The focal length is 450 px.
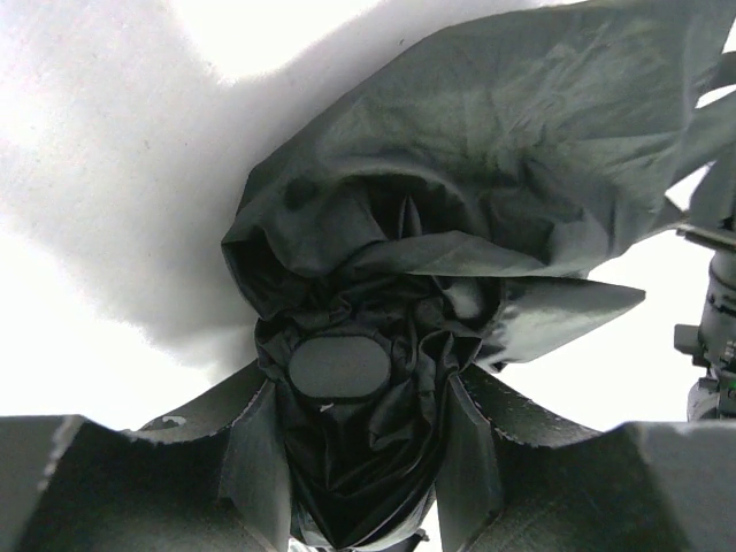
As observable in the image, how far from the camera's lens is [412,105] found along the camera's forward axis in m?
0.108

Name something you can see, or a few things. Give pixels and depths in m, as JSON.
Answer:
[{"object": "oval cap", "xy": [337, 366], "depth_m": 0.105}, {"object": "fabric", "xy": [460, 161], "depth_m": 0.121}]

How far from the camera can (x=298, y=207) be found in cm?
10.7

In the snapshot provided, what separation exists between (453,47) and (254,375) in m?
0.091

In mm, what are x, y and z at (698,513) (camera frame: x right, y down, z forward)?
(23, 15, 30)

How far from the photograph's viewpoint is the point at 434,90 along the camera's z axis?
10.8 cm

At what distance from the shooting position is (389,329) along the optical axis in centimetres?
11.4

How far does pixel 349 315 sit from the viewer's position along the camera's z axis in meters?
0.113

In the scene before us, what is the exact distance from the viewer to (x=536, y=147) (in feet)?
0.415

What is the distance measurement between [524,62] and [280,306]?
0.086m

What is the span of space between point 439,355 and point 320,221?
4.4cm

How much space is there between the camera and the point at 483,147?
121mm

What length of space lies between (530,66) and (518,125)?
15 mm

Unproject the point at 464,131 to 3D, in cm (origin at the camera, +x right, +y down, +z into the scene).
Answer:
(2.5, -4.0, 11.7)

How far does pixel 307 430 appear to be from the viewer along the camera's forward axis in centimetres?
10.6
